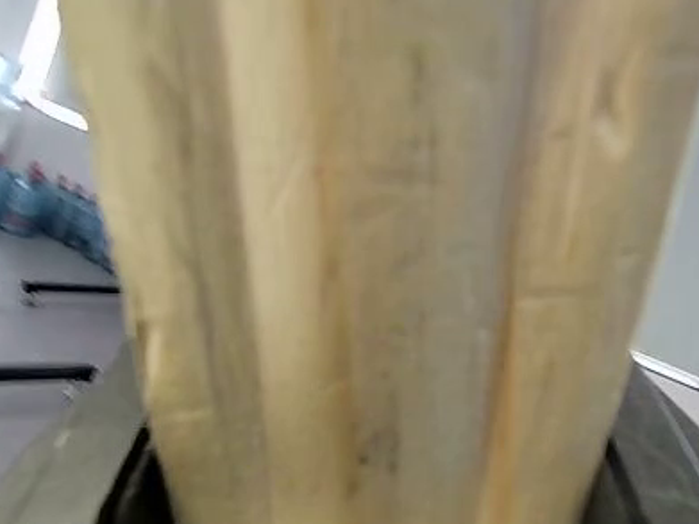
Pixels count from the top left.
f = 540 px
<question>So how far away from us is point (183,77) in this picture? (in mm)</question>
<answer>About 43 mm.</answer>
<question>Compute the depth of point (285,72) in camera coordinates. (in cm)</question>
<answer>I'd estimate 4.2 cm.</answer>
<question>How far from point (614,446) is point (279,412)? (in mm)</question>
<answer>36 mm</answer>
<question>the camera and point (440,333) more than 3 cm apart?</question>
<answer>yes</answer>
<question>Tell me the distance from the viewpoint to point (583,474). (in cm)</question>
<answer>Around 5.8 cm.</answer>
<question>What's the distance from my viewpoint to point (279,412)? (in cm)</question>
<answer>It's about 5.6 cm away.</answer>
